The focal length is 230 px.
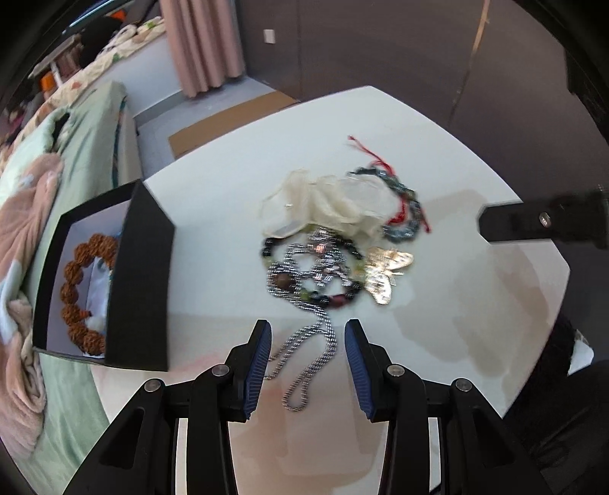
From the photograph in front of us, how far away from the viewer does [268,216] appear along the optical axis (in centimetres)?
17.1

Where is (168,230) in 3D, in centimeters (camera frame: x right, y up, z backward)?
(-10.6, 2.6, -15.6)

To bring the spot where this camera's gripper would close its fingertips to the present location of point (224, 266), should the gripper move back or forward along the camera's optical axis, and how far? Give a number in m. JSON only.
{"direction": "forward", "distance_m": 0.025}

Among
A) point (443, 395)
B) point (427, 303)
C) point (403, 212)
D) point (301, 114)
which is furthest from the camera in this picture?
point (301, 114)

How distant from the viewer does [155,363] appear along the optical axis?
111mm

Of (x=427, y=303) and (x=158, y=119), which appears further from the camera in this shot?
(x=158, y=119)

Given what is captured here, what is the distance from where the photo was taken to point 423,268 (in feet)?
0.494

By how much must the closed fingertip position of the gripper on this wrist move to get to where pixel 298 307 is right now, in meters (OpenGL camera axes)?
(-0.004, 0.008, -0.012)

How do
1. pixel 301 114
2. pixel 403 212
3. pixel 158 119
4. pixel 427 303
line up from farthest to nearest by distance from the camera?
pixel 158 119 → pixel 301 114 → pixel 403 212 → pixel 427 303

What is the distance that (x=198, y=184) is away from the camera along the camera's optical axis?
0.620ft

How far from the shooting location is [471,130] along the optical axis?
1.376 ft

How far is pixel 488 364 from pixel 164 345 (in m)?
0.222

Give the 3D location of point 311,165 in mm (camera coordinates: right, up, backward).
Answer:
(5, 86, -192)

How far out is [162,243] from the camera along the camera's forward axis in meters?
0.146

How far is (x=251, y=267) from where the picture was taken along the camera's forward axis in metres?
0.155

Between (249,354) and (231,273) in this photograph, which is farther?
(231,273)

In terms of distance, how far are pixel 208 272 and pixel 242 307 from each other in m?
0.037

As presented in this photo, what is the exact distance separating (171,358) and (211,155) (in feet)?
0.619

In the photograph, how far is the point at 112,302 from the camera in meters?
0.085

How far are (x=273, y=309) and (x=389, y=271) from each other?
3.11 inches

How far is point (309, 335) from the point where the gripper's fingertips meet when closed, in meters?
0.009

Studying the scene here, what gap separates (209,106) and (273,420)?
1497 millimetres

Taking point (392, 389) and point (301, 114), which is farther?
point (301, 114)

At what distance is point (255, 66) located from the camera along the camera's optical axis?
106.9cm

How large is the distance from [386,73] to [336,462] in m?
0.853

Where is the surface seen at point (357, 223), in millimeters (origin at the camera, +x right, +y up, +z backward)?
(31, 25, -138)

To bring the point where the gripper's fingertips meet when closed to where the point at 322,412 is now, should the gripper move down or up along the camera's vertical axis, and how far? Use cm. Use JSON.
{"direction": "down", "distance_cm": 5.1}
